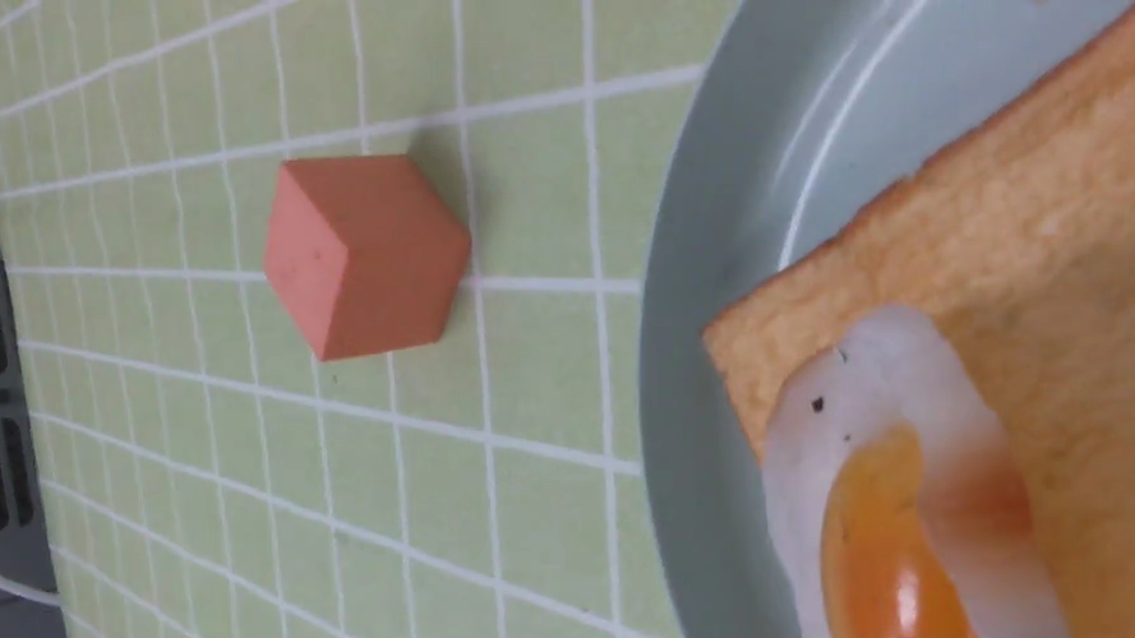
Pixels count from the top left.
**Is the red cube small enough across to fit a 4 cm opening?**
no

